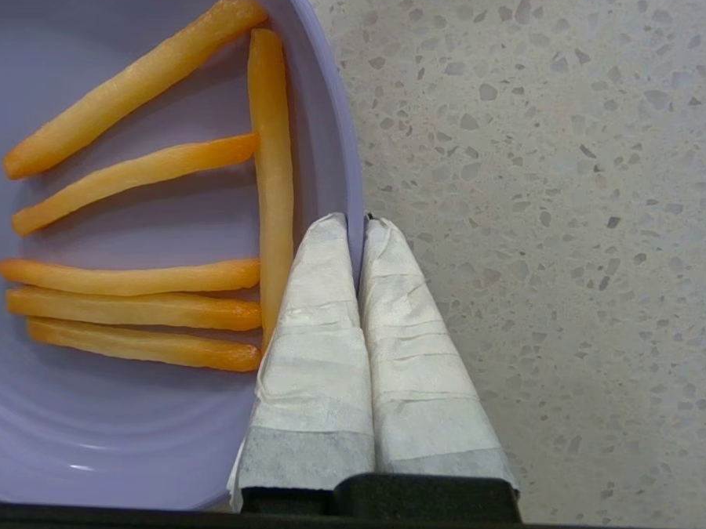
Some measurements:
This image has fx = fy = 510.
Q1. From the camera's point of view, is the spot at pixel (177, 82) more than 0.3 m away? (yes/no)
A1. No.

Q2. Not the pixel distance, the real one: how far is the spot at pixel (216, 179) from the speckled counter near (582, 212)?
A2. Approx. 11.1 cm.

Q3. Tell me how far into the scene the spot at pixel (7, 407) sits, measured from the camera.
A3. Approx. 17.2 cm.

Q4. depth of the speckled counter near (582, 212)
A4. Approx. 15.6 cm.

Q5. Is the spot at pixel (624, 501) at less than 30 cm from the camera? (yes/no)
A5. Yes.

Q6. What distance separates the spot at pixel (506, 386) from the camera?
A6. Approx. 17.4 cm.

